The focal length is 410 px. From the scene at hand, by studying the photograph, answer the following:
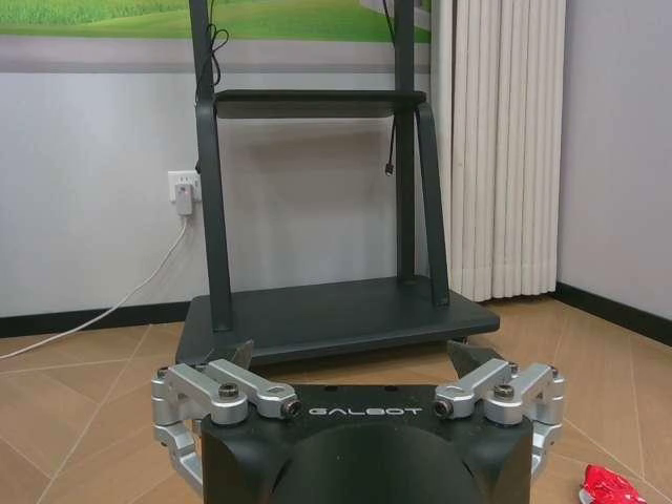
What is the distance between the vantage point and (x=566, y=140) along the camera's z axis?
118.4 centimetres

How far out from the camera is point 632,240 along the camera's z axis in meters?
1.02

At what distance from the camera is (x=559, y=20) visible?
43.57 inches

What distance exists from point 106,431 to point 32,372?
369mm

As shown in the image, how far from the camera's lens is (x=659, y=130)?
931 millimetres

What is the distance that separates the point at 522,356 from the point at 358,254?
0.55 m

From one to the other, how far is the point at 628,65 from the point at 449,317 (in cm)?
76.0

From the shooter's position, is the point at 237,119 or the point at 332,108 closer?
the point at 332,108

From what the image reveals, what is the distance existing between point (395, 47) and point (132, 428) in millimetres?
1077

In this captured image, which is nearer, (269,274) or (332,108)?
(332,108)

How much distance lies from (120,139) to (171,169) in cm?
15.0

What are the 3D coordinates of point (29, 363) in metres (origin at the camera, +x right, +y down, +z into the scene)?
(-0.712, 0.257, 0.962)

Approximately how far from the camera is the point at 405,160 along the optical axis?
1119 mm

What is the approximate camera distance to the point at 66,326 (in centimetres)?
114.1

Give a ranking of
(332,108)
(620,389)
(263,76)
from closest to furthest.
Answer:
(620,389) < (332,108) < (263,76)

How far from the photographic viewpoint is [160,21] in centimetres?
105.1

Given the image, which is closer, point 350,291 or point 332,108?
point 332,108

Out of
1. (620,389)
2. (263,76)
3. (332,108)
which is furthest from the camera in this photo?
(263,76)

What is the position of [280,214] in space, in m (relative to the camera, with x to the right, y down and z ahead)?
(-0.144, -0.119, 1.200)

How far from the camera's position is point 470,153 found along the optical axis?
1123 millimetres

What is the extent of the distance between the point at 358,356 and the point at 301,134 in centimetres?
63.8

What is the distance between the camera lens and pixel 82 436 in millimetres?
683

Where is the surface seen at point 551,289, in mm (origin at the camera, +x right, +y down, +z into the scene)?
(683, 104, 1251)
